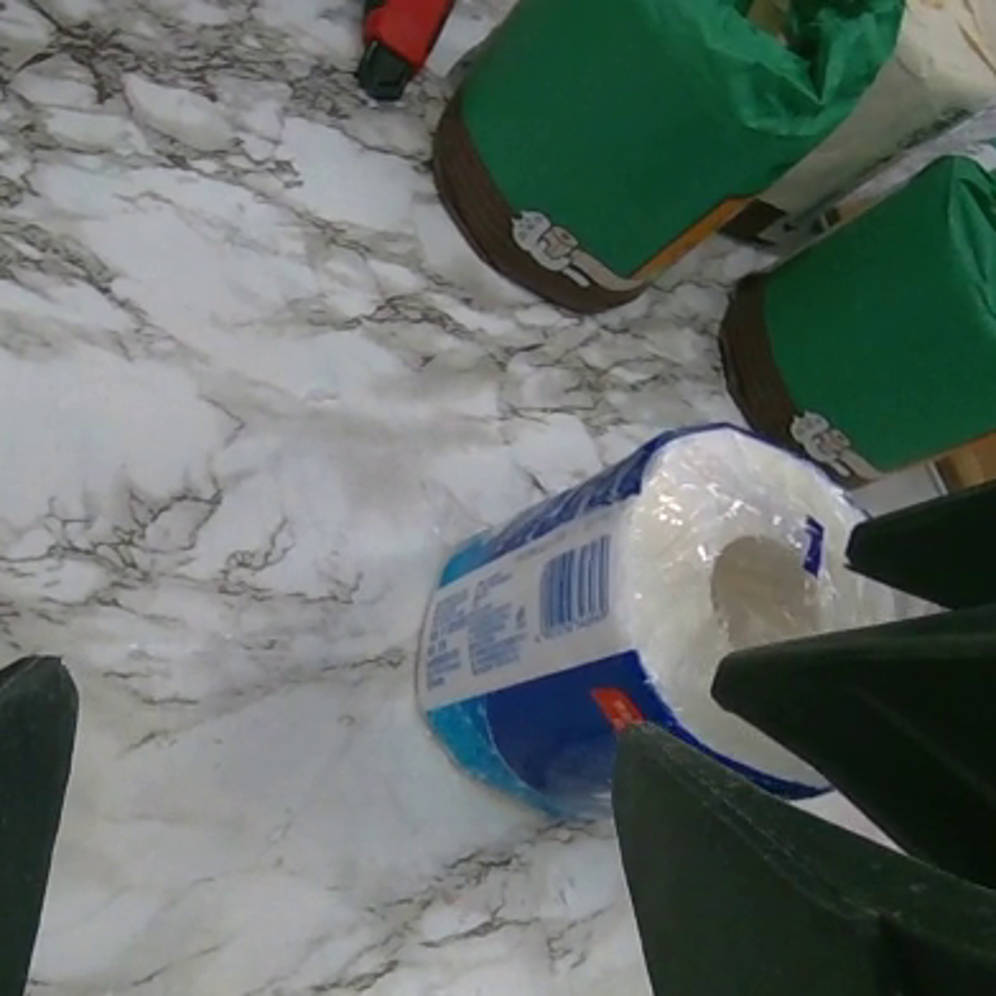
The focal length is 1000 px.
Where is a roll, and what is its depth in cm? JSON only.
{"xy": [584, 622], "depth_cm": 26.1}
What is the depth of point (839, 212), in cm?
50.6
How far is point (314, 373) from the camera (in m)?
0.355
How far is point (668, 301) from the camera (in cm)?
45.0
